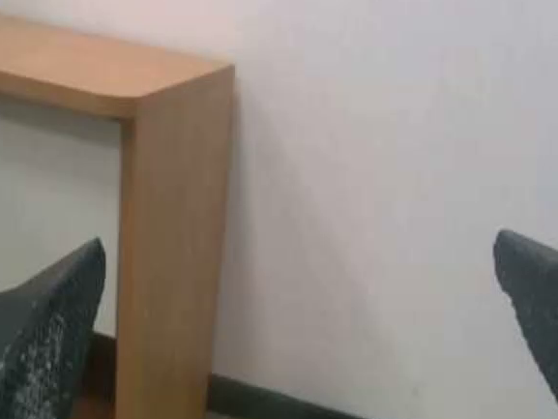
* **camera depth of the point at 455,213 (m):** 0.68
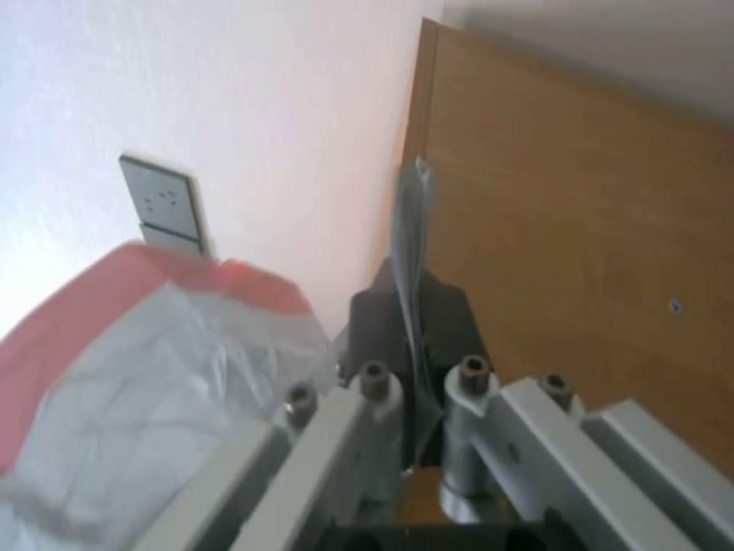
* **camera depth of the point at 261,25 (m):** 0.32
